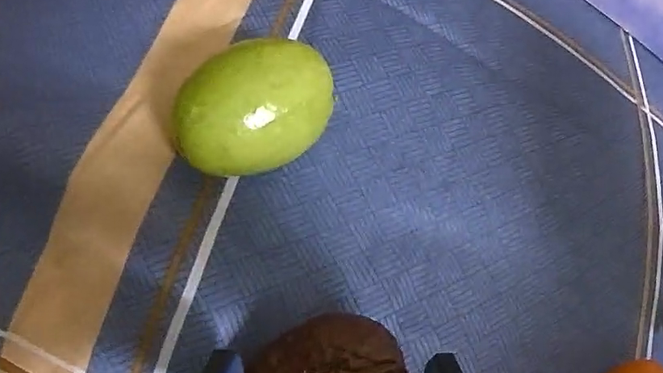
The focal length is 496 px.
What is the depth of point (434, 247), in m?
0.169
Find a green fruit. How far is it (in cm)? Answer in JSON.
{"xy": [253, 106], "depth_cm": 13.0}
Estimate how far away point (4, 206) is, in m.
0.125
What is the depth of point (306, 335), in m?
0.126
